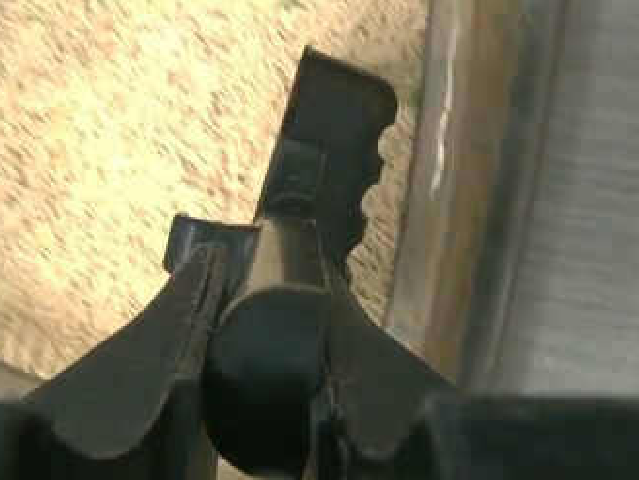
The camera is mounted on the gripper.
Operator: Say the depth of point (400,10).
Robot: It's 303 mm away.
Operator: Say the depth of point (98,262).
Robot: It's 345 mm away.
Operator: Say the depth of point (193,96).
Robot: It's 332 mm away.
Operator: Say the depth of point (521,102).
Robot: It's 244 mm away.
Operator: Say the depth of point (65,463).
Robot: It's 44 mm away.
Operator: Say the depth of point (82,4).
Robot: It's 348 mm away.
